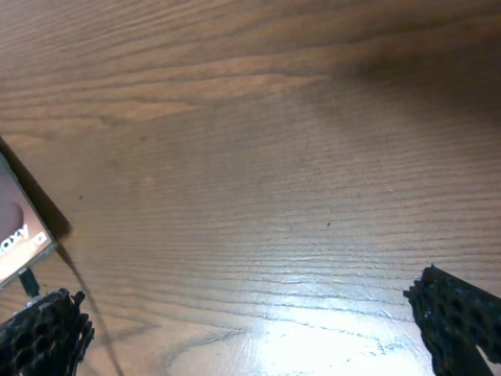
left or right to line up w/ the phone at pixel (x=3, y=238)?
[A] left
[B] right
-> A
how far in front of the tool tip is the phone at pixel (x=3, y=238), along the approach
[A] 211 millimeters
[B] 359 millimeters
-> A
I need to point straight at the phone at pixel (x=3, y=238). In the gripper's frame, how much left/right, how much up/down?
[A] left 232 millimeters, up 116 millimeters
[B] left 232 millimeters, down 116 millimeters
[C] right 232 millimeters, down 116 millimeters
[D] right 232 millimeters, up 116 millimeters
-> B
